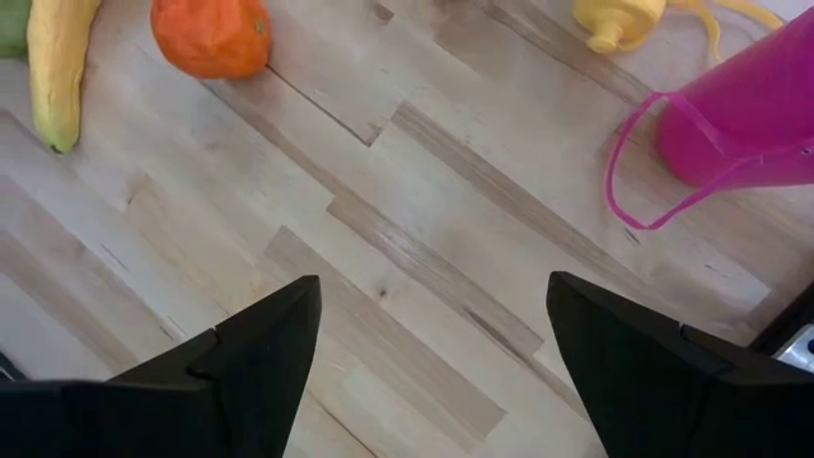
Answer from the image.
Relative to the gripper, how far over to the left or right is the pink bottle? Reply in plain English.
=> About 13.3 cm right, I think.
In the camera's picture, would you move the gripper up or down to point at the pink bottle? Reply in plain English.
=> Up from the camera's view.
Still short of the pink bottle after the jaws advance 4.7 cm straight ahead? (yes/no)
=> yes
